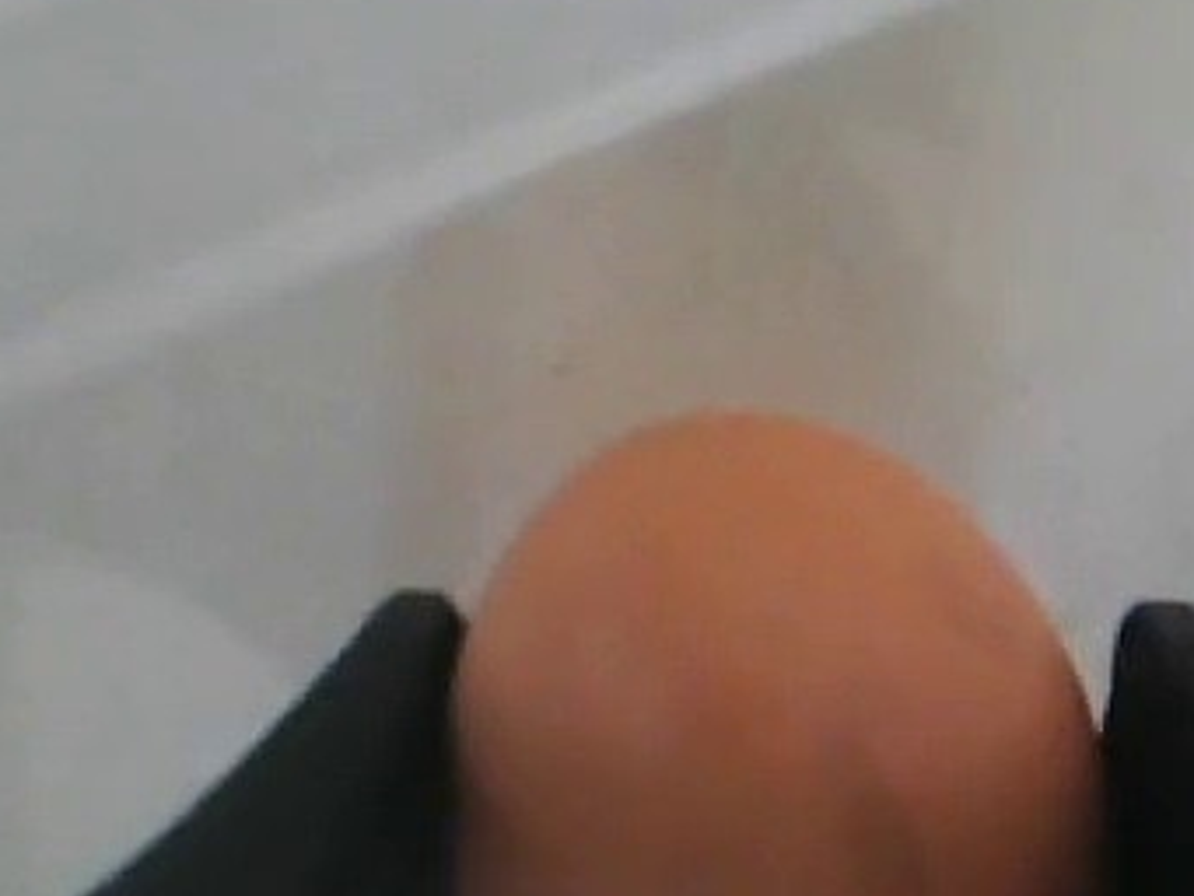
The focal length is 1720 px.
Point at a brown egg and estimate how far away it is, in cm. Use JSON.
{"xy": [782, 740], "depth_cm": 10.4}
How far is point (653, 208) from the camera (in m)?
0.127
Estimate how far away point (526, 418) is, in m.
0.131
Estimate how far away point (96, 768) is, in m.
0.130
